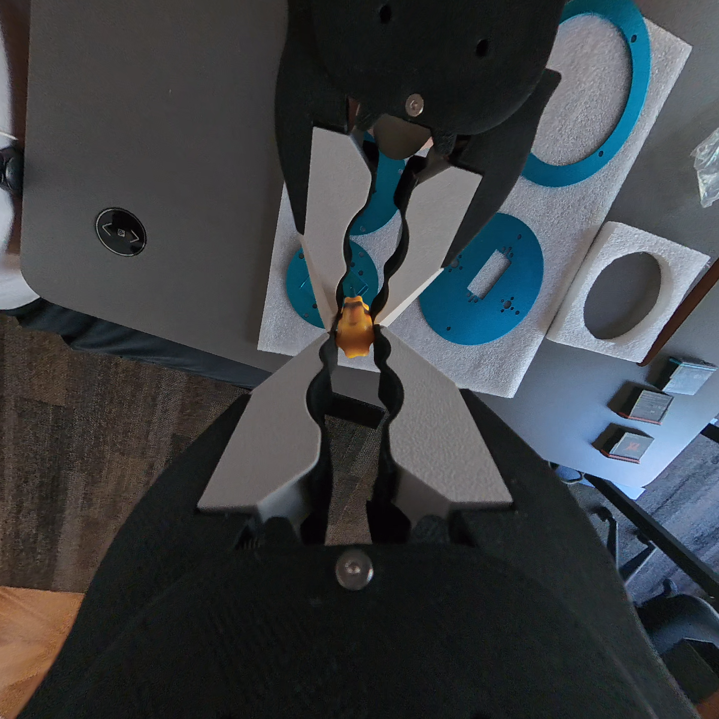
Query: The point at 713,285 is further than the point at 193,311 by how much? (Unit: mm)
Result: 55 mm
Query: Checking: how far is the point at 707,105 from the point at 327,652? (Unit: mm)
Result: 435 mm
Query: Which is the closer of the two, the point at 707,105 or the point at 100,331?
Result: the point at 707,105
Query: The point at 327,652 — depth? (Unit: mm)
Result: 42 mm
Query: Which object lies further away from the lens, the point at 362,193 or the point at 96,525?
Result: the point at 96,525
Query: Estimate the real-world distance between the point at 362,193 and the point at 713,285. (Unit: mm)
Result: 421 mm
